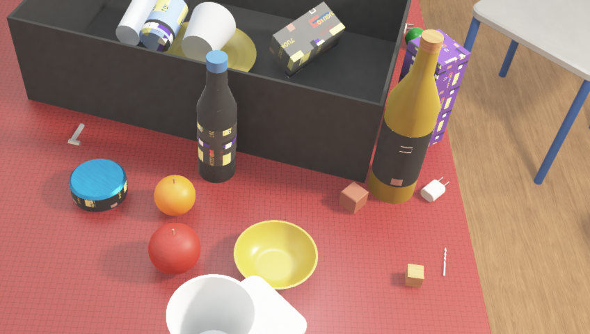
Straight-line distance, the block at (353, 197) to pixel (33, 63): 568mm.
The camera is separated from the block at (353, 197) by 1069mm.
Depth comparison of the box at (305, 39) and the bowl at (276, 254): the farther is the box.
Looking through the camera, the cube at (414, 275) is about 989mm away.
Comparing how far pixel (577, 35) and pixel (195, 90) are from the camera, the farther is pixel (577, 35).
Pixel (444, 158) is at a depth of 1187mm.
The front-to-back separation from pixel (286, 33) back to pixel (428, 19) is 1588mm.
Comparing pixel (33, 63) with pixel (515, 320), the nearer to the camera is pixel (33, 63).
